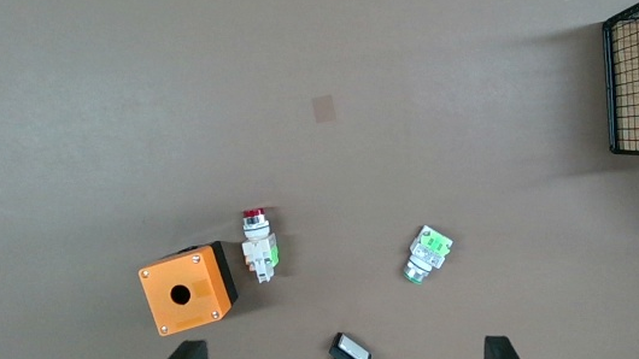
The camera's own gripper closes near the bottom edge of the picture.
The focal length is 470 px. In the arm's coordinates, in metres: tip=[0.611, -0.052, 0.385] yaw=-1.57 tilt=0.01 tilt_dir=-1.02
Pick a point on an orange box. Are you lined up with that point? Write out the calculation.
Orange box: at (188, 287)
Where the gripper would land: (367, 197)
Offset right in the picture ≈ -0.192 m
Offset up in the picture ≈ -0.084 m
Picture right, in the arm's axes = (cos(yaw), sin(yaw)) = (cos(-1.57), sin(-1.57)) = (0.001, -1.000)
Picture up, in the arm's axes = (-sin(yaw), cos(yaw)) = (1.000, 0.001)
Move = offset right · picture right + offset up · picture up = -0.192 · (0.001, -1.000) + (-0.084) · (1.000, 0.001) = (-0.084, 0.192) m
Target = tip + move = (0.611, -0.052) + (-0.084, 0.192) = (0.527, 0.140) m
Distance to move = √((-0.084)² + 0.192²) = 0.210 m
Lined up (within 0.02 m)? 0.210 ≥ 0.02, so no
